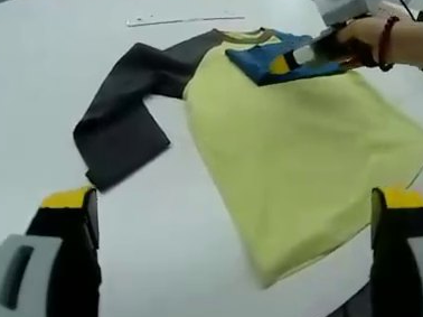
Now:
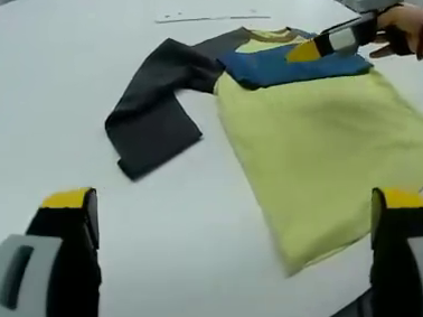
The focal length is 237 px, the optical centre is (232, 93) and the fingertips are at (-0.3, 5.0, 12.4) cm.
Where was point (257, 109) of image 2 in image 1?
[228, 113]
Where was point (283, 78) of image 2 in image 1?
[256, 81]
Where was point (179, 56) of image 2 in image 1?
[149, 61]
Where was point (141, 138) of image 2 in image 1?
[108, 148]
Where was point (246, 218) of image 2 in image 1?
[217, 229]
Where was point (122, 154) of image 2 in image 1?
[90, 165]
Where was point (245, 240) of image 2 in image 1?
[217, 251]
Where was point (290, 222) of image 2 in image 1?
[263, 231]
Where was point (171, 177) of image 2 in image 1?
[139, 188]
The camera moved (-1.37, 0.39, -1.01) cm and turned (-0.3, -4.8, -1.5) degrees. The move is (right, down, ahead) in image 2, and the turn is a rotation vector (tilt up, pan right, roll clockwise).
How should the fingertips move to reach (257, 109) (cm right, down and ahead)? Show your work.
Same point in image 1: (228, 113)
Lens distortion: small
Without the rotation = (228, 113) rotated by (0.3, 4.8, 1.5) degrees = (247, 112)
Shift in x = 247 - 257 = -10 px
Pixels from centre = 247 - 232 = 15 px
Depth = (focal length * move right - pixels from centre * move ahead) / shift = (237 * (-1.37) - 15 * (-1.01)) / (-10) = (-324.69 - (-15.15)) / (-10) = -309.54 / (-10) = 31.0 cm
Right of the camera = (x - centre x) * depth / focal length = (257 - 232) * 31.0 / 237 = 3.3 cm
Down from the camera = (y - centre y) * depth / focal length = (109 - 93) * 31.0 / 237 = 2.1 cm
Offset = (right, down, depth) - fingertips = (3.3, 2.1, 31.0) - (-0.3, 5.0, 12.4) = (3.6, -2.9, 18.6) cm
Is that point where the fingertips would close? no
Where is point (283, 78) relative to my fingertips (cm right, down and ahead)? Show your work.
Same point in image 1: (256, 81)
Lens distortion: small
Without the rotation = (256, 81) rotated by (0.3, 4.8, 1.5) degrees = (277, 81)
Shift in x = 277 - 283 = -6 px, too small to triangulate
Depth ~ 35.4 cm
Right of the camera ~ 7.7 cm
Down from the camera ~ -2.1 cm
Offset = (right, down, depth) - fingertips = (7.7, -2.1, 35.4) - (-0.3, 5.0, 12.4) = (8.0, -7.1, 23.0) cm
Is that point where the fingertips would close? no
